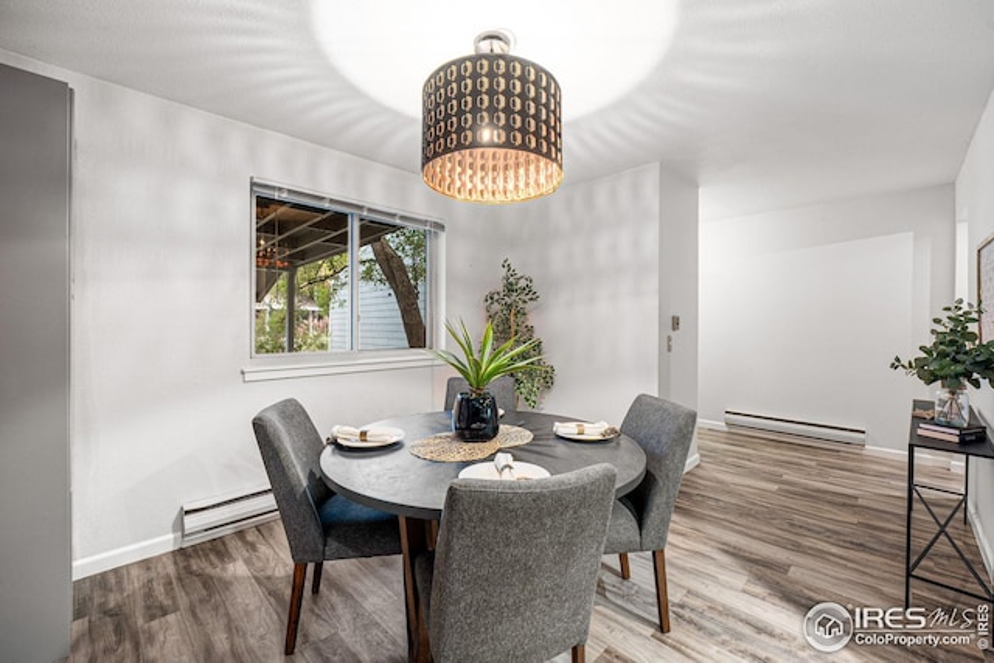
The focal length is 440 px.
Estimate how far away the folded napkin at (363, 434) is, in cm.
182.3
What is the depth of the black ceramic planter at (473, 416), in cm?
188.0
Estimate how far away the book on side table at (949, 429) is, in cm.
192.0
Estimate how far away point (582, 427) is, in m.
1.93
